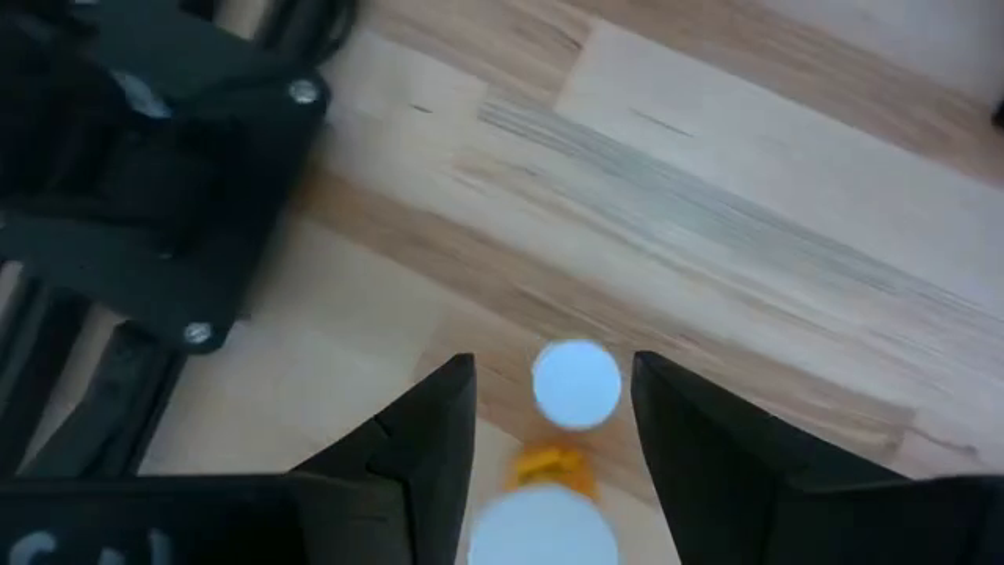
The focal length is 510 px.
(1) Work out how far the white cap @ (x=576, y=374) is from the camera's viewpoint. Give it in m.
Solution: Roughly 0.153 m.
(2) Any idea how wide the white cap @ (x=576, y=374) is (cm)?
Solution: Roughly 2.6 cm.
